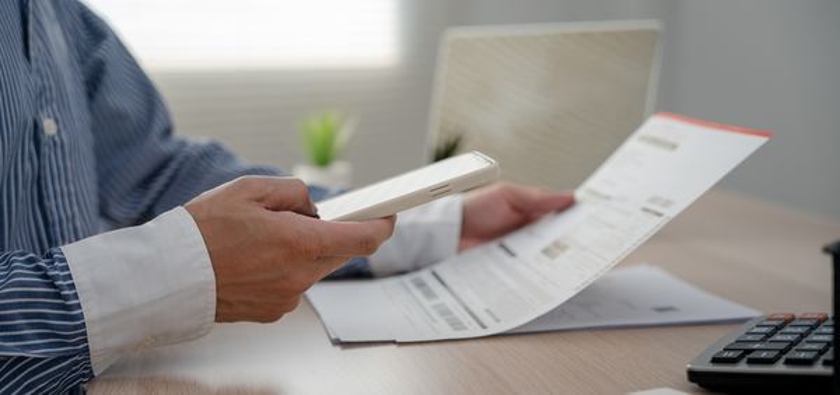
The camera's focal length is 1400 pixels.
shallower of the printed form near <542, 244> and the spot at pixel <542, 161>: The printed form near <542, 244>.
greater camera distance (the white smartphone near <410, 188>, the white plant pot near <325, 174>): The white plant pot.
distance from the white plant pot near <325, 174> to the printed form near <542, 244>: 91.8 cm.
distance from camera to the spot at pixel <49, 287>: 71.4 cm.
